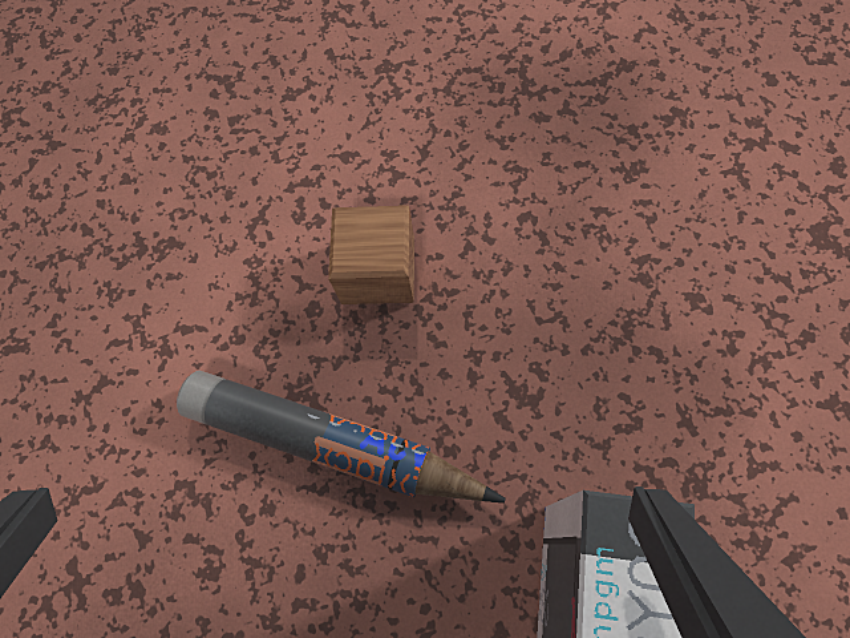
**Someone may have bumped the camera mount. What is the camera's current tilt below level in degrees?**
70 degrees

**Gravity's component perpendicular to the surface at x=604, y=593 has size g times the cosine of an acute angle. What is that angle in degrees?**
0 degrees

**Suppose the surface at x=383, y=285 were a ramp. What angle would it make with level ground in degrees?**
90 degrees

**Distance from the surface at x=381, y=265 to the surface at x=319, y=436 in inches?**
2 inches

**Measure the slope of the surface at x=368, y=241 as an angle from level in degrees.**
0 degrees

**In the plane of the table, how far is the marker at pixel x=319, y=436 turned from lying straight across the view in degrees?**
19 degrees

